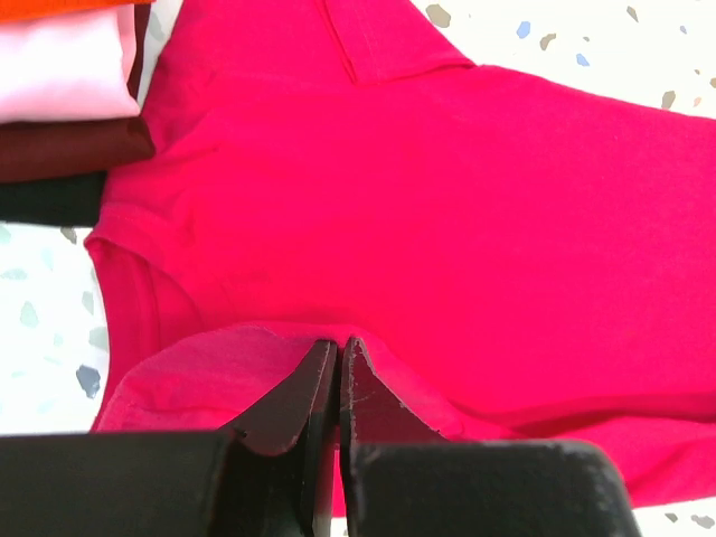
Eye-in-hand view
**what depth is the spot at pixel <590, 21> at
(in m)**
Approx. 0.35 m.

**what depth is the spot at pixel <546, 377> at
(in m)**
Approx. 0.35 m.

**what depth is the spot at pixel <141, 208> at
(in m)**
Approx. 0.26 m.

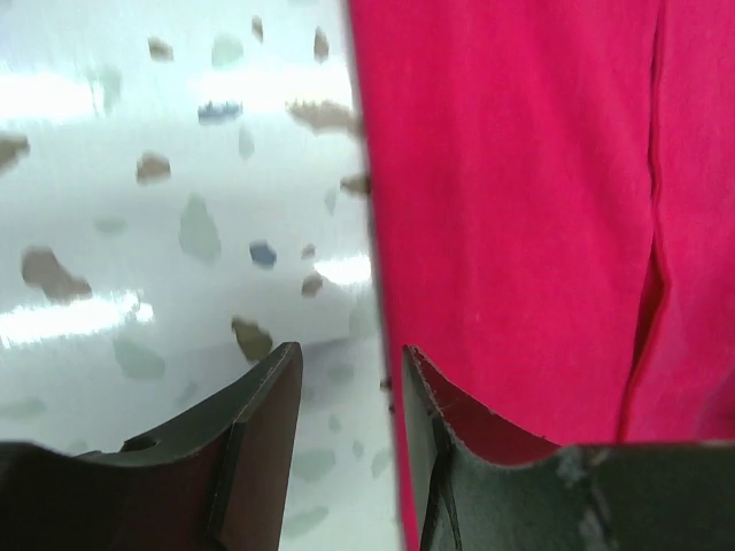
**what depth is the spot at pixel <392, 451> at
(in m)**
Approx. 0.19 m.

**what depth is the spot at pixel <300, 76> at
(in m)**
Approx. 0.14 m.

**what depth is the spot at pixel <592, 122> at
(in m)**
Approx. 0.18 m.

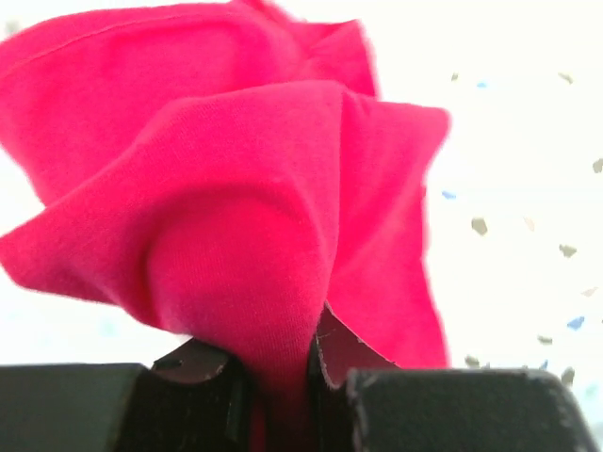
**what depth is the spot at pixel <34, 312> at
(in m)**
Approx. 0.21 m.

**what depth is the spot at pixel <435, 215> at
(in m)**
Approx. 0.25 m.

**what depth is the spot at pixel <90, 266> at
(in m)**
Approx. 0.09 m.

